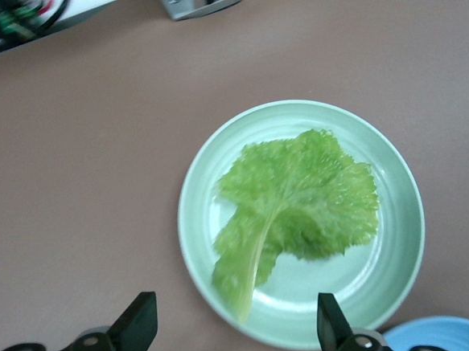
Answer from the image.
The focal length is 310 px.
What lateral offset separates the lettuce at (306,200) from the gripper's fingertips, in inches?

Roughly 1.9 inches right for the lettuce at (306,200).

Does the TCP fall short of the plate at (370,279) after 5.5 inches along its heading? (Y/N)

N

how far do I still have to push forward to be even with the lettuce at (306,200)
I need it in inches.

3.4 inches in the pointing direction.

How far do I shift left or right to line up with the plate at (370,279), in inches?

Best guess: 4.1 inches right.

